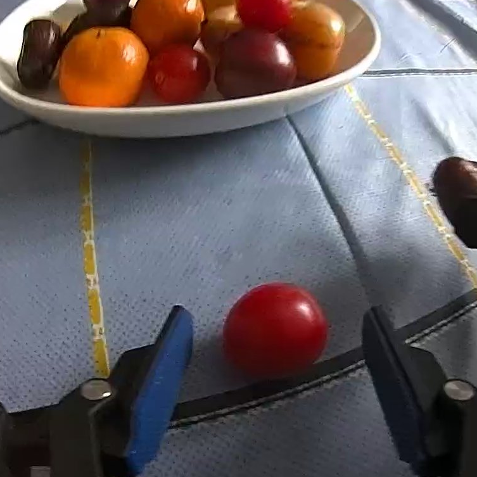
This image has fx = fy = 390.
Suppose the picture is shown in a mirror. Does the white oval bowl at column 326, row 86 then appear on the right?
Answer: no
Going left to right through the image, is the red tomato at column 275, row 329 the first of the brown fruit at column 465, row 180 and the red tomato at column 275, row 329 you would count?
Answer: yes
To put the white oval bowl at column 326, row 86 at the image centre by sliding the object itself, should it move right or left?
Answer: left
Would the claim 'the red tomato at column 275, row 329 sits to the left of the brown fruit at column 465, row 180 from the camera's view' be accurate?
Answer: yes
